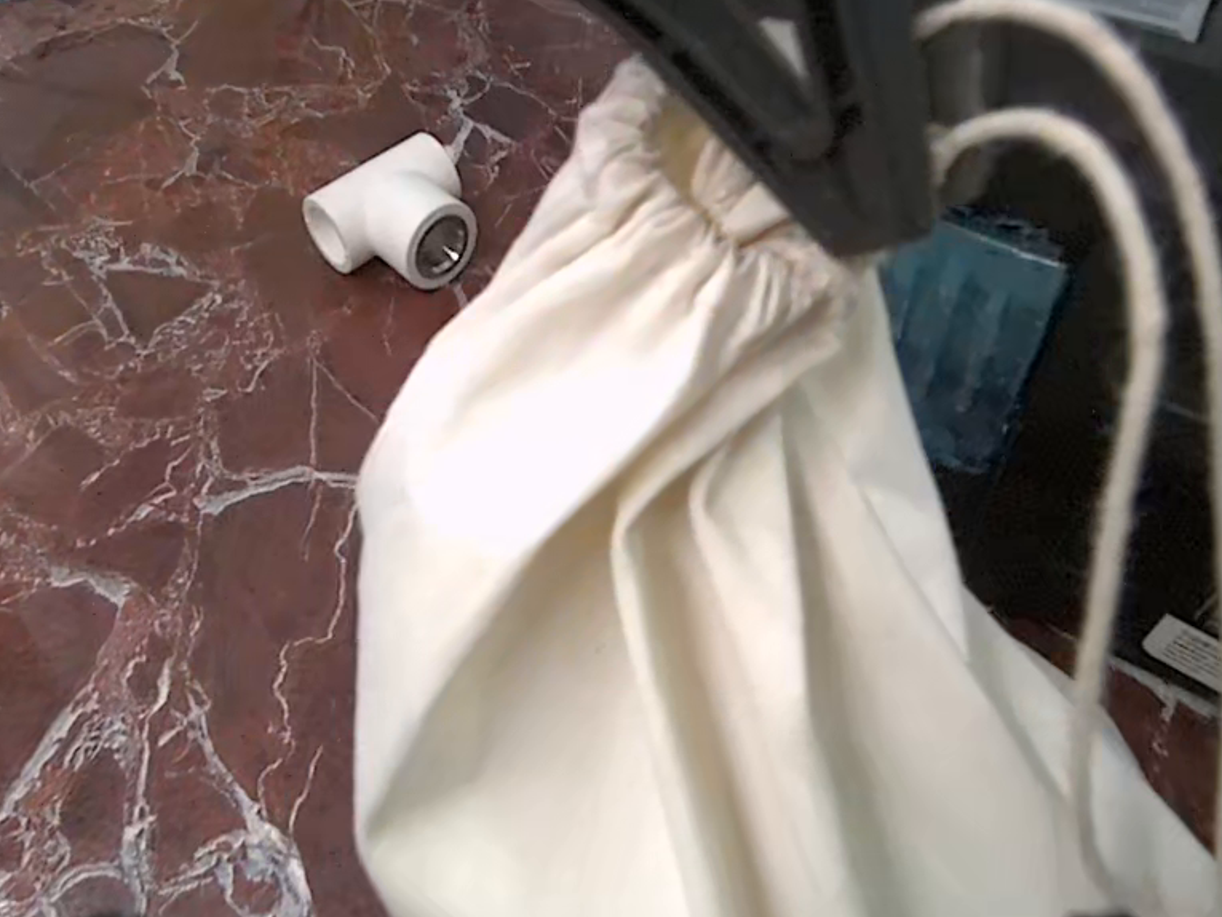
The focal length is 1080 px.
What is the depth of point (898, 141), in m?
0.11
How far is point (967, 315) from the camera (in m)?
0.28
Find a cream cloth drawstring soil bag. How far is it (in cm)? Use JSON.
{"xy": [708, 746], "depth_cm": 12.6}
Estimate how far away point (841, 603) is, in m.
0.14
